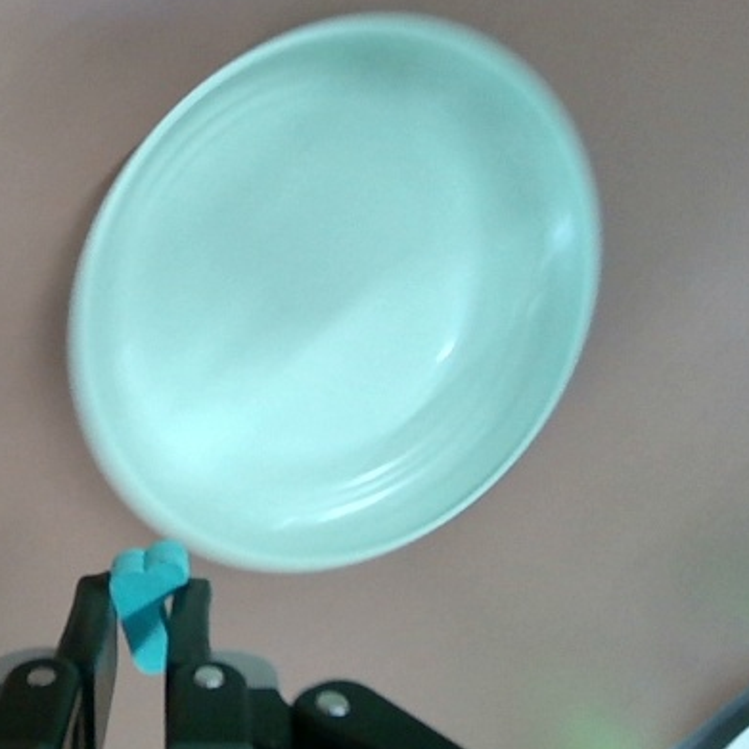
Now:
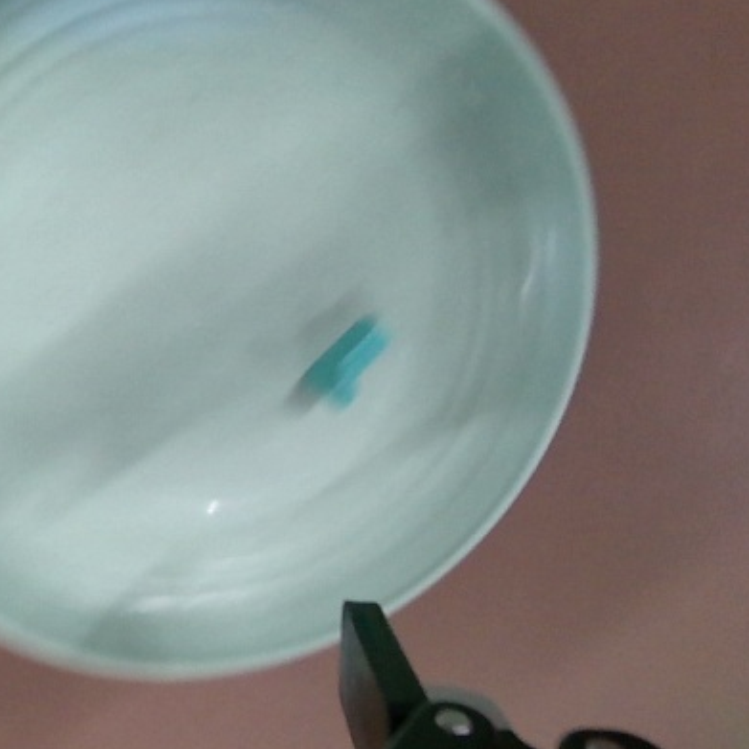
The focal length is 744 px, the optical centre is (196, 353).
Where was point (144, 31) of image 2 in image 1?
[273, 106]
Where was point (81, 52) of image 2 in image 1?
[231, 125]
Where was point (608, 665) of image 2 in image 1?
[626, 533]
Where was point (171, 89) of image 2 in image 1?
[291, 142]
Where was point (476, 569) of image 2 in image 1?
[522, 468]
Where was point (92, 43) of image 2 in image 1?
[239, 118]
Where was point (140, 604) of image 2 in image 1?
[286, 519]
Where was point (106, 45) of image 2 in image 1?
[247, 118]
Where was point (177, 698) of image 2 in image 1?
[308, 593]
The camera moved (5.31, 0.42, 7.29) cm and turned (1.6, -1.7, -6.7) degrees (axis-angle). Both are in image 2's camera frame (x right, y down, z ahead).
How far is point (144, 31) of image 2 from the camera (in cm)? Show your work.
In image 1: (273, 106)
Lens distortion: small
Corrected for the turn = (273, 106) rotated by (-1.6, 1.7, 6.7) degrees = (322, 140)
Parallax in x = 322 - 144 = 178 px
Pixels from centre = 322 - 196 = 126 px
Depth = (focal length * move right - pixels from centre * move ahead) / parallax = (744 * 5.31 - 126 * 7.29) / 178 = (3950.64 - 918.54) / 178 = 3032.1 / 178 = 17.0 cm
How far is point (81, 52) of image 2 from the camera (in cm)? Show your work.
In image 1: (231, 125)
Lens distortion: small
Corrected for the turn = (231, 125) rotated by (-1.6, 1.7, 6.7) degrees = (278, 154)
Parallax in x = 278 - 81 = 197 px
Pixels from centre = 278 - 196 = 82 px
Depth = (focal length * move right - pixels from centre * move ahead) / parallax = (744 * 5.31 - 82 * 7.29) / 197 = (3950.64 - 597.78) / 197 = 3352.86 / 197 = 17.0 cm
